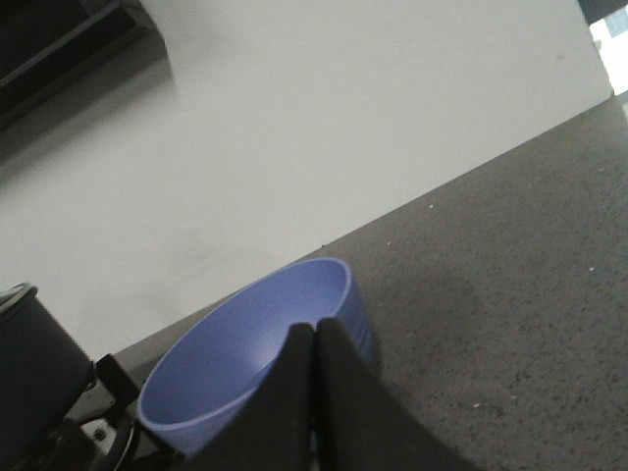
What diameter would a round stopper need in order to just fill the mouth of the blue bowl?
5.5 in

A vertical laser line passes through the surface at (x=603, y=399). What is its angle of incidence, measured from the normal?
0°

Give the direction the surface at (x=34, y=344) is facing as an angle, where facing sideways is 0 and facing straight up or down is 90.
5°

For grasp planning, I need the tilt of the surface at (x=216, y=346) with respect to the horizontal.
74°

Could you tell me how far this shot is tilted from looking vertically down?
74°

